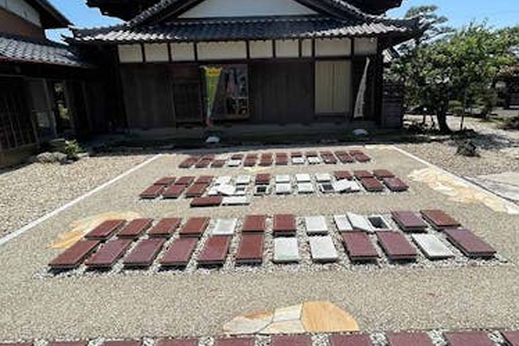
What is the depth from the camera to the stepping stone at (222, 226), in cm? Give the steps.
Edge pixels: (213, 226), (236, 226)
Actual span parallel to the image plane ≈ 32.2 cm
Span in the image = 236 - 213 = 23 px
Focal length ≈ 320 px
Depth = focal length · actual span / span in the image = 320 · 32.2 / 23 = 448.0 cm
